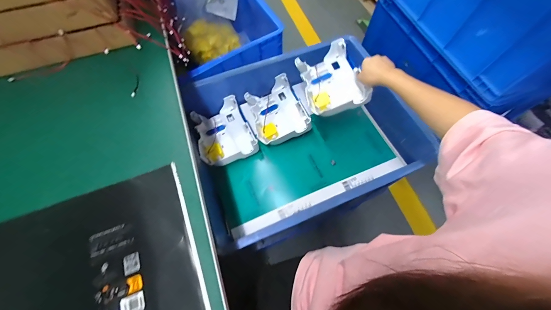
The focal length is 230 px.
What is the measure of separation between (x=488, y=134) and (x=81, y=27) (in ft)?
1.95

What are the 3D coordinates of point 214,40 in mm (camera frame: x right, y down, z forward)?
(-217, -409, 827)

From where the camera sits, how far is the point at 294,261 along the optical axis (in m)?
0.53

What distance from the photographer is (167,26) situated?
44.3 centimetres

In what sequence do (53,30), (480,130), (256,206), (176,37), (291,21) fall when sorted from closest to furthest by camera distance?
(480,130) → (53,30) → (176,37) → (256,206) → (291,21)

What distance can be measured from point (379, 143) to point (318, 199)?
0.24m

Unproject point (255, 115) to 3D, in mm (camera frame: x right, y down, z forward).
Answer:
(-57, -114, 666)

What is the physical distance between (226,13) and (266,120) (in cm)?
44.6

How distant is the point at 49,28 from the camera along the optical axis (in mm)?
341

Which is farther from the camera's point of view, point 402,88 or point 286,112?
point 286,112

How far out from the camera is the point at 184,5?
2.342 feet

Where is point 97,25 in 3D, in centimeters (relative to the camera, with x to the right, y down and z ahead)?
(-28.0, -20.3, 36.5)

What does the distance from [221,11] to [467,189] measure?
856 mm

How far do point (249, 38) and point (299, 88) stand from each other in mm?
379

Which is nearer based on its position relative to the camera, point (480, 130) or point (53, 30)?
point (480, 130)

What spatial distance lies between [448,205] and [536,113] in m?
0.95

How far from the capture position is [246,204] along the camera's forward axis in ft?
1.93

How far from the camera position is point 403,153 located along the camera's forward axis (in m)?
0.61

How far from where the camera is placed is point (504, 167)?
0.24 meters

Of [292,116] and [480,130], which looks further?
[292,116]

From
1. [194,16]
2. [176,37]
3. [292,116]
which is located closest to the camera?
[176,37]

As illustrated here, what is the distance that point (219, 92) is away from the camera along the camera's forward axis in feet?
2.17

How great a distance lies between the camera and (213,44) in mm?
828
